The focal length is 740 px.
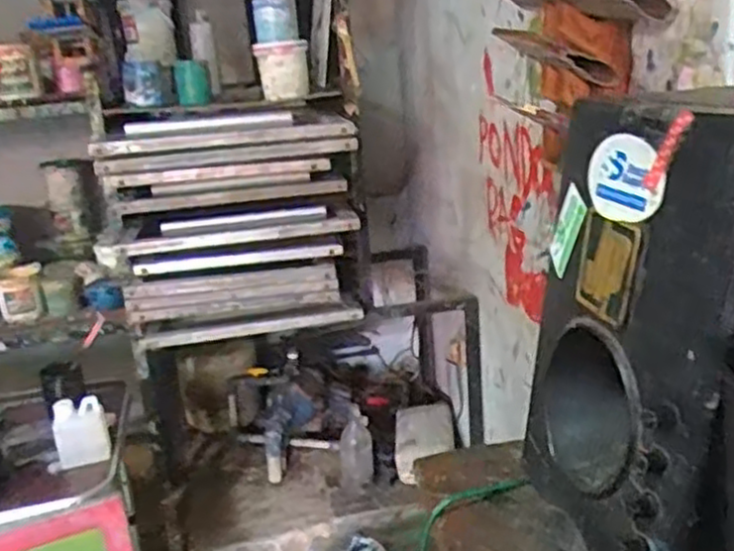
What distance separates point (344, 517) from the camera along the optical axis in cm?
209.6

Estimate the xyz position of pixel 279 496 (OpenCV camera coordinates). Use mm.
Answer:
(-258, 658, 2222)

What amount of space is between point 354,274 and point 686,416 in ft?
4.86

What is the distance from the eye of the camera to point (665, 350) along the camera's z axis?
38.5 centimetres

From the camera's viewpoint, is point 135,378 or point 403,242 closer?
point 135,378

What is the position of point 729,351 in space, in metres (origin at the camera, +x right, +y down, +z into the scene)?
(0.174, 0.036, 0.352)

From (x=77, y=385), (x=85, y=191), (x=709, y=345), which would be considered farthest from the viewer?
(x=85, y=191)

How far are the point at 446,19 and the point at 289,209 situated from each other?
0.69 metres

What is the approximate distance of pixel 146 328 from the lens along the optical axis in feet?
5.77

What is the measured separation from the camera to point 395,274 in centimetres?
263.2

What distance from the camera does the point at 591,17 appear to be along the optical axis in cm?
90.2

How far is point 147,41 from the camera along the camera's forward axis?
1.80 metres

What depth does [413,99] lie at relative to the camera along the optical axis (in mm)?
2432

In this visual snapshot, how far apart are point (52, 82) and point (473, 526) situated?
189.2 centimetres

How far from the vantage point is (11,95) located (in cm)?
182.4

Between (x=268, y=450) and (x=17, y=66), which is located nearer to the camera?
(x=17, y=66)

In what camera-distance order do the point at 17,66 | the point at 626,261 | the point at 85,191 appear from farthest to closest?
the point at 85,191, the point at 17,66, the point at 626,261

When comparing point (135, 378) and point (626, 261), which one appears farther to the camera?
point (135, 378)

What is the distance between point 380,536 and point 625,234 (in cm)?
186.5

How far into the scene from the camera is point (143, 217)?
67.62 inches

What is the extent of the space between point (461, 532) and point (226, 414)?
6.280 ft

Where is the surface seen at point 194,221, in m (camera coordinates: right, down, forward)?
(-0.383, -0.120, 1.672)

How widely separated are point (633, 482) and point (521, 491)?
14.5 centimetres
